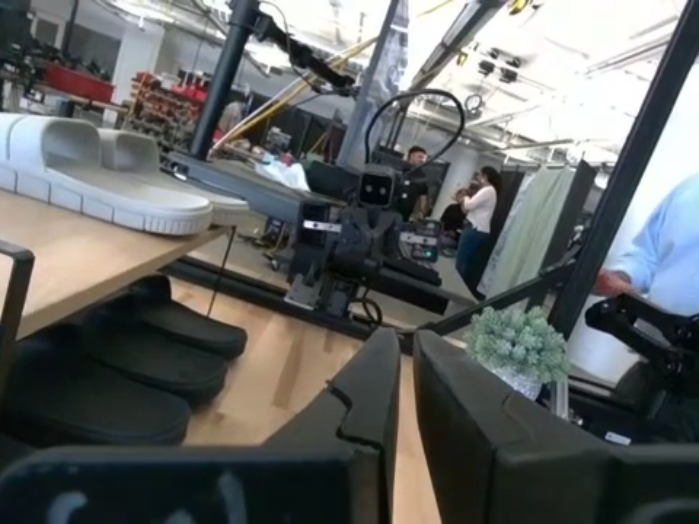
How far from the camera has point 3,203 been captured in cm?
38.3

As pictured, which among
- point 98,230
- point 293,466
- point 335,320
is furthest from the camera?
point 335,320

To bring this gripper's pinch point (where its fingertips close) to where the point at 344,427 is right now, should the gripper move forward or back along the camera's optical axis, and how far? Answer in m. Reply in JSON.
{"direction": "back", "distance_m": 0.048}

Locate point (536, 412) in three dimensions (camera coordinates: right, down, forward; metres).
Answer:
(0.027, 0.021, 0.065)

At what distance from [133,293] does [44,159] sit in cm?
24.2

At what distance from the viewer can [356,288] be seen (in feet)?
2.50

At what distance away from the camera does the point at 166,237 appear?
17.04 inches

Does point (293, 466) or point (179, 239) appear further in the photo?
point (179, 239)

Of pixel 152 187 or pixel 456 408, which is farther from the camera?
pixel 152 187

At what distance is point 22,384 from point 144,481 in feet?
1.43

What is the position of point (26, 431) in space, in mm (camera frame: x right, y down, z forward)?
(-241, 127, 355)

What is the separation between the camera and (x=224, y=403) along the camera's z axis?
1.540 feet

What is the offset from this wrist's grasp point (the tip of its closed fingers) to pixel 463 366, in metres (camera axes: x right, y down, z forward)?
(0.007, -0.002, -0.026)

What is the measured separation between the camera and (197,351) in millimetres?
528

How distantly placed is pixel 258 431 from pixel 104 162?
31.9 centimetres

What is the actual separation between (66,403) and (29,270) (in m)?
0.21

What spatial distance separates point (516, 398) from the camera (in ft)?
0.23

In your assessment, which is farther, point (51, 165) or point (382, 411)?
point (51, 165)

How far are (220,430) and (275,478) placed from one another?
0.42 meters

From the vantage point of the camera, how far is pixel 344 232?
0.61 metres

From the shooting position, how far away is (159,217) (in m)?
0.42

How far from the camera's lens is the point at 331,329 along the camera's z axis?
2.481 feet

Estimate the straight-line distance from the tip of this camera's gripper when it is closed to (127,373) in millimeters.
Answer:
414

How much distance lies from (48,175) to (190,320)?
238 mm

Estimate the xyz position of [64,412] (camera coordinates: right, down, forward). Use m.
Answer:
(-0.220, 0.117, 0.367)

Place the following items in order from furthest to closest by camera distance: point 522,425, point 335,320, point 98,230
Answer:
1. point 335,320
2. point 98,230
3. point 522,425

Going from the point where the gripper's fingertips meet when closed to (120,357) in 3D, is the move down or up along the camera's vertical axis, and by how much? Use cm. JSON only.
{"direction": "down", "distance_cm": 7.3}
